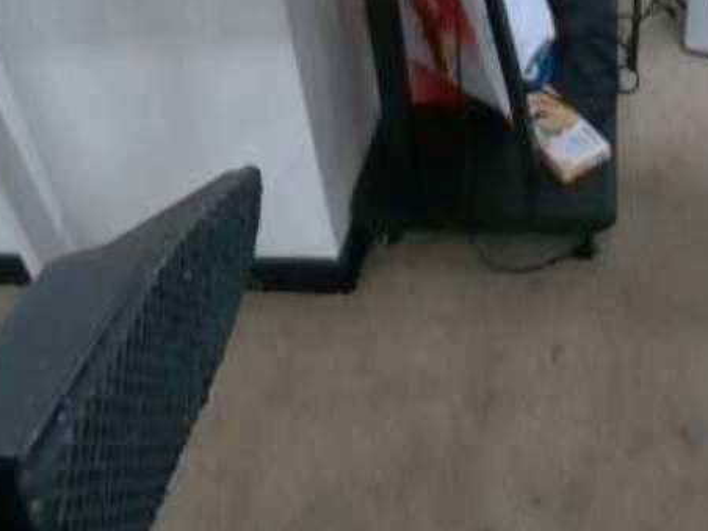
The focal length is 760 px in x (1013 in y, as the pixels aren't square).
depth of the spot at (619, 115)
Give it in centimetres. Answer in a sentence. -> Its depth is about 136.3 cm.
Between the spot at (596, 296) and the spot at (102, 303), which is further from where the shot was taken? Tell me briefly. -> the spot at (596, 296)
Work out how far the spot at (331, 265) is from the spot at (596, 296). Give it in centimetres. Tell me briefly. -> Around 40.6 cm, point to point.
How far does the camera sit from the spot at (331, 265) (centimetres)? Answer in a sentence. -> It's roughly 121.0 cm from the lens.
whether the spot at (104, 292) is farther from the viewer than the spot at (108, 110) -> nope
